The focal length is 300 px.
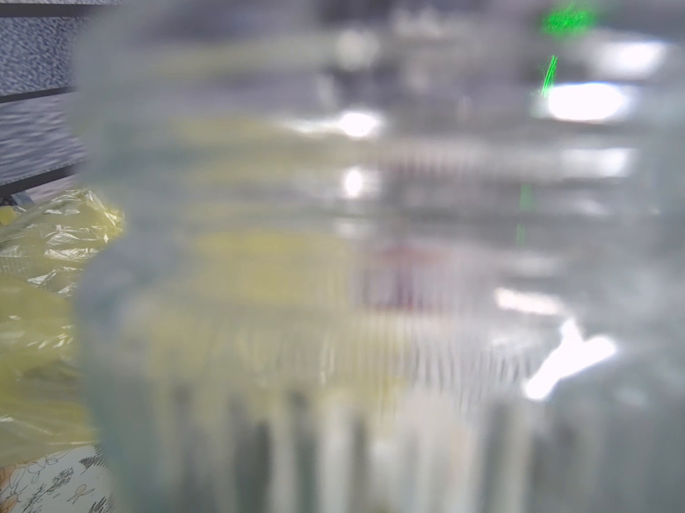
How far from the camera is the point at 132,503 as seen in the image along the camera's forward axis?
104 millimetres

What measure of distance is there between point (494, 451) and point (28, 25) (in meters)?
0.648

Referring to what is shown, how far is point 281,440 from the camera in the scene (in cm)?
8.7

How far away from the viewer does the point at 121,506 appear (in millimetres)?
105

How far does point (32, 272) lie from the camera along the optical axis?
0.760 feet

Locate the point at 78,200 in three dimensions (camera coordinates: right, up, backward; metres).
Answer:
(-0.211, 0.043, -0.279)

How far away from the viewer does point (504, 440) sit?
132mm

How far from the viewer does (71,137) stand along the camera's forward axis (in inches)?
19.87

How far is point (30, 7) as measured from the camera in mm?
437

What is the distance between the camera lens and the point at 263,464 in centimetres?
7.7

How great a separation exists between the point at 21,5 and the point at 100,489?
543 mm

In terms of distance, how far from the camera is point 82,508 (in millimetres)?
354

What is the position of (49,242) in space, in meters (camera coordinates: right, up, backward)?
(-0.204, 0.009, -0.246)

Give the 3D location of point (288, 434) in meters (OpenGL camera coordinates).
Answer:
(-0.022, -0.072, -0.137)
